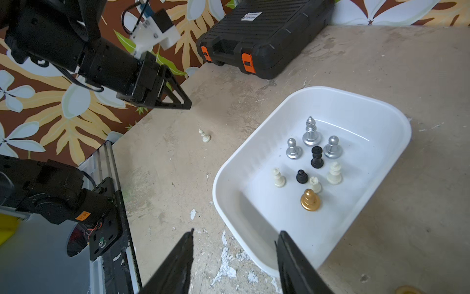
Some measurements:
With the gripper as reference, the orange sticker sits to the left.
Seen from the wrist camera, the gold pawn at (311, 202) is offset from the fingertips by 10 centimetres right.
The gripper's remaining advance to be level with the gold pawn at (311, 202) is 11 centimetres.
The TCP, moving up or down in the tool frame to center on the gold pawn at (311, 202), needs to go 8 centimetres down.
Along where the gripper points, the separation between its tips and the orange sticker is 19 centimetres.
